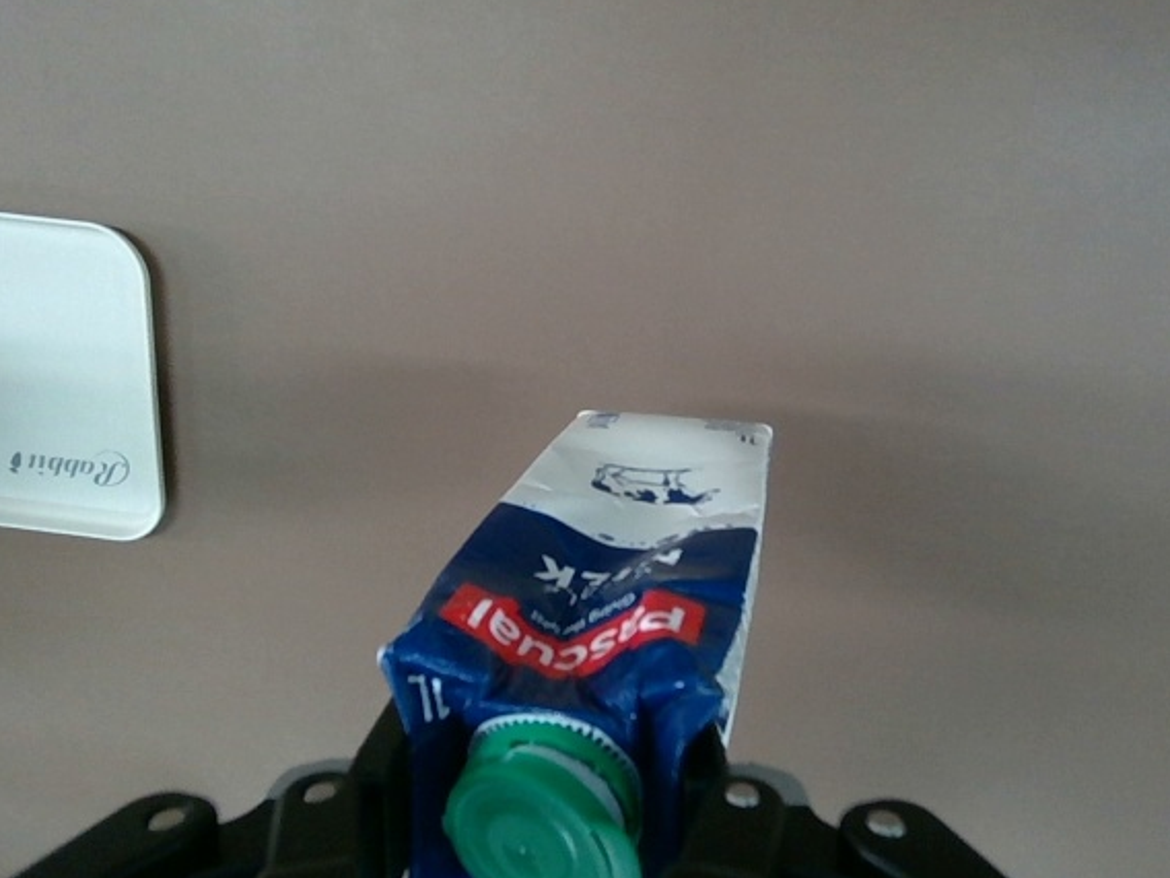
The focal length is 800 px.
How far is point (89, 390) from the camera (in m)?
0.538
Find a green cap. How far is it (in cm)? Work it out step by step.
Pixel: (544, 811)
Edges: (443, 821), (639, 821)
Apparent span = 639 - 443 = 196 px
Actual span ≈ 3.2 cm
Distance = focal length × actual span / apparent span = 800 × 3.2 / 196 = 13.1 cm
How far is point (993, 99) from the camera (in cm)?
45.7
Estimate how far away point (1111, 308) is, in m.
0.489
